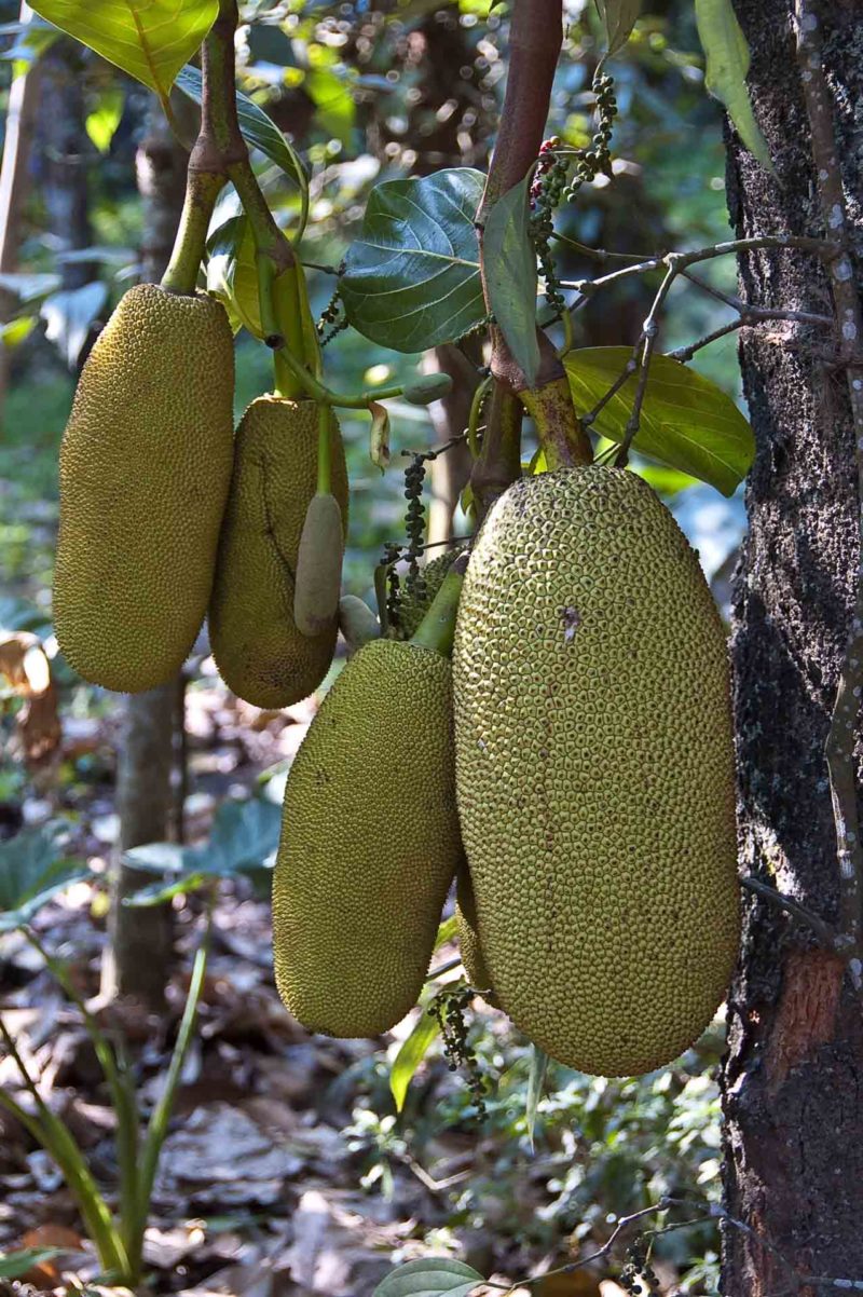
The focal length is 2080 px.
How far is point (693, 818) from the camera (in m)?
1.513
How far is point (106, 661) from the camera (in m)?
1.730
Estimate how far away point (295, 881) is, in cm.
164.2
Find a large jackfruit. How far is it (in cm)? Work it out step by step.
Pixel: (599, 772)
Endpoints: (573, 470), (619, 1073)
Apparent span = √((619 − 573)² + (1073 − 470)²) = 605 px
Physical span ≈ 44.0 cm
Depth = focal length × physical span / apparent span = 2080 × 44.0 / 605 = 151.3 cm
